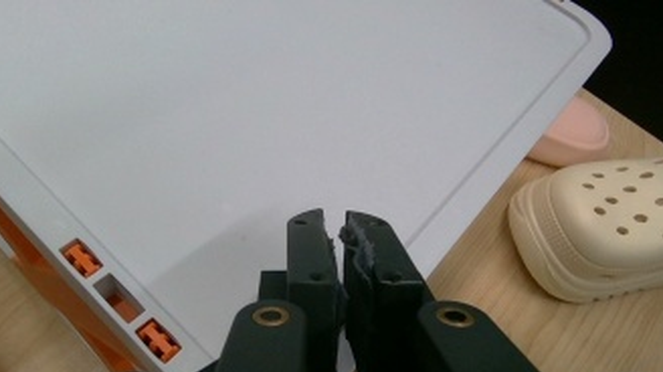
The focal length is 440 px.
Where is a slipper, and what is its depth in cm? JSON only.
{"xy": [613, 221], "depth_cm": 29.5}
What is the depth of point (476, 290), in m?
0.325
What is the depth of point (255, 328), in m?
0.068
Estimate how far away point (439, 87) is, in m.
0.159
